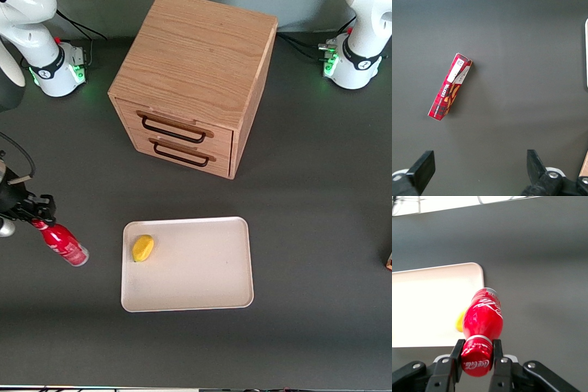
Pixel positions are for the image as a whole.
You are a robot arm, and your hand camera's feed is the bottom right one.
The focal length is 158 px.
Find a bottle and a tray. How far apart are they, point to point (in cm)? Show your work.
Bottle: at (483, 319), depth ≈ 16.1 cm
Tray: at (420, 302), depth ≈ 53.7 cm
Offset across the image ≈ 22.4 cm
Depth offset = 53.7 - 16.1 = 37.6 cm
Straight-line distance = √(offset across the image² + depth offset²) = √(22.4² + 37.6²) = 43.8 cm
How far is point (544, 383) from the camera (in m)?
0.086
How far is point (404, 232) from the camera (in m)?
0.555
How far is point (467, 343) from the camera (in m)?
0.133
